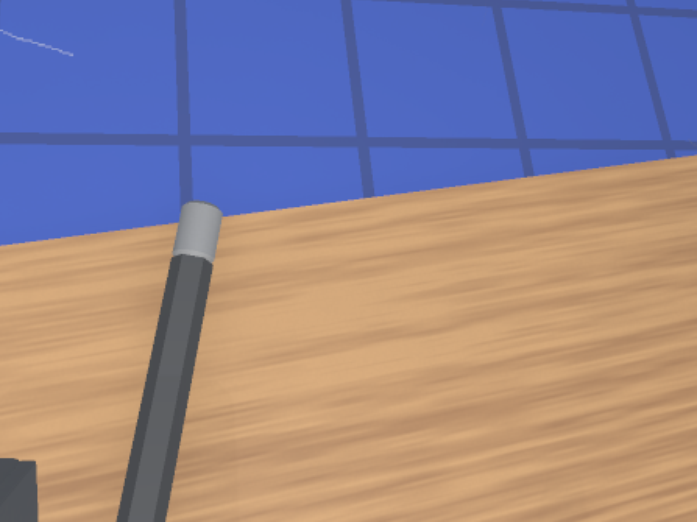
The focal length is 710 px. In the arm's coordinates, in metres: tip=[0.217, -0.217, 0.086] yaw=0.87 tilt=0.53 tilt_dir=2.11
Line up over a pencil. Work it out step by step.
Pencil: pixel (170, 366)
Where the gripper would land: (330, 505)
Error right in the image ≈ -0.036 m
Error up in the image ≈ 0.027 m
Image right, in the arm's axes = (cos(yaw), sin(yaw)) = (cos(0.87), sin(0.87)) = (0.645, 0.764)
Image up, in the arm's axes = (-sin(yaw), cos(yaw)) = (-0.764, 0.645)
Move = error right × image right + error up × image up = -0.036 × (0.645, 0.764) + 0.027 × (-0.764, 0.645) = (-0.044, -0.010) m
Goal = tip + move = (0.217, -0.217) + (-0.044, -0.010) = (0.173, -0.227) m
Length of the move = √((-0.044)² + (-0.010)²) = 0.045 m
Lined up already (within 0.02 m)? 0.045 ≥ 0.02, so no
